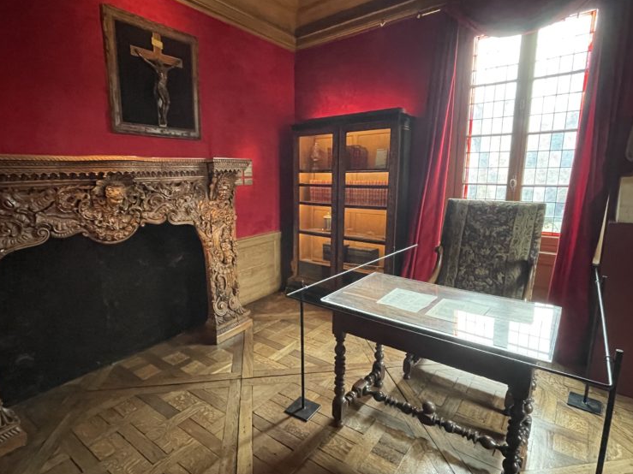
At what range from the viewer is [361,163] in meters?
3.57

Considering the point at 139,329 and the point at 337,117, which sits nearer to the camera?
the point at 139,329

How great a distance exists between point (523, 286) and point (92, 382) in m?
3.07

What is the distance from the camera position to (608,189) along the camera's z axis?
257 centimetres

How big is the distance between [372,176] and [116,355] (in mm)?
2896

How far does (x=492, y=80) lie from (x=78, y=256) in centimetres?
367

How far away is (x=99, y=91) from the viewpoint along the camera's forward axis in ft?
7.61

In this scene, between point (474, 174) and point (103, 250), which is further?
point (474, 174)

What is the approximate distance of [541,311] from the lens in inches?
69.6

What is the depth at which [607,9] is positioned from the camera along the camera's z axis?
2460 mm

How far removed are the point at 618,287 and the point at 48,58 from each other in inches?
158

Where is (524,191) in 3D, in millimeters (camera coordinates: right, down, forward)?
(1767, -390, 2983)

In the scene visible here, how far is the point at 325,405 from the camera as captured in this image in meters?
2.17

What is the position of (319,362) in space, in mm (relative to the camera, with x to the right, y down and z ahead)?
(8, 1003, 2641)

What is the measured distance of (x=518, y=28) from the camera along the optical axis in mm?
2717

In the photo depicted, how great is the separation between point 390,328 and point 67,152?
7.88 ft

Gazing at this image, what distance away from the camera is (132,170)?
220 cm

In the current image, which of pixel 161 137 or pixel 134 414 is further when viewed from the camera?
pixel 161 137

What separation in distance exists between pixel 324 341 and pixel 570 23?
3197 millimetres

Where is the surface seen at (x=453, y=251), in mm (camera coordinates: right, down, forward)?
(1009, 108, 2553)

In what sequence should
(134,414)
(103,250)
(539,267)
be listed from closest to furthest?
(134,414) < (103,250) < (539,267)

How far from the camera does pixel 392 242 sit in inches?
132

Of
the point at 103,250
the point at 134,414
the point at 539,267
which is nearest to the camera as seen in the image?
the point at 134,414
